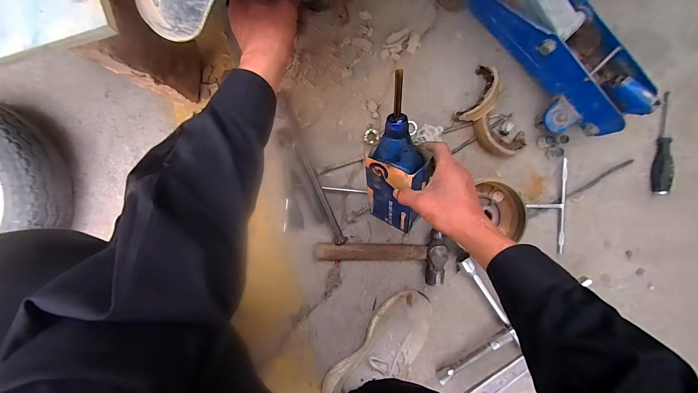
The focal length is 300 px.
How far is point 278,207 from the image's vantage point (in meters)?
0.56

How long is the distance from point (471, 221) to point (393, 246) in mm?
242

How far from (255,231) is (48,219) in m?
0.33

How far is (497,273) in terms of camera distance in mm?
319

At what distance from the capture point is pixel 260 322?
570mm

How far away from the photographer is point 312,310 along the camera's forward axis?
0.58 m

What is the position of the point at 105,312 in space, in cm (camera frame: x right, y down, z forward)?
(-14.1, 6.7, 17.3)

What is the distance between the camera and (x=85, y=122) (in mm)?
544

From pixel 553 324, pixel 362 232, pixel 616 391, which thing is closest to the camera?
pixel 616 391

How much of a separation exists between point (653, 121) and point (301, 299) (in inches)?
31.69

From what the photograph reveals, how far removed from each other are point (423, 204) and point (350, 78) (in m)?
0.33

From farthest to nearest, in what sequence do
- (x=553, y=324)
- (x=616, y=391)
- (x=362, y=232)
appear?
(x=362, y=232)
(x=553, y=324)
(x=616, y=391)

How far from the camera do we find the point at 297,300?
1.911ft

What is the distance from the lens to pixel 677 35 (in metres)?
0.61

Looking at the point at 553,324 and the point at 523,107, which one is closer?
the point at 553,324

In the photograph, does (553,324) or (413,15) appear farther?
(413,15)

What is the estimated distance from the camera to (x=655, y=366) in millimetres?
213

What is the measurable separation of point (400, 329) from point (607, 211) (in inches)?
19.15

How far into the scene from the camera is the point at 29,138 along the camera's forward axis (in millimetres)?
489

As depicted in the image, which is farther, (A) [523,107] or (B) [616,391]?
(A) [523,107]

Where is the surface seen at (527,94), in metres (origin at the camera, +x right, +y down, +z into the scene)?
(0.362, -0.206, 0.603)

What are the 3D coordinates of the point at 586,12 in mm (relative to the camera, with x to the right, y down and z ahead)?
(385, -299, 484)

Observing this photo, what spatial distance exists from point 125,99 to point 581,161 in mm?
880
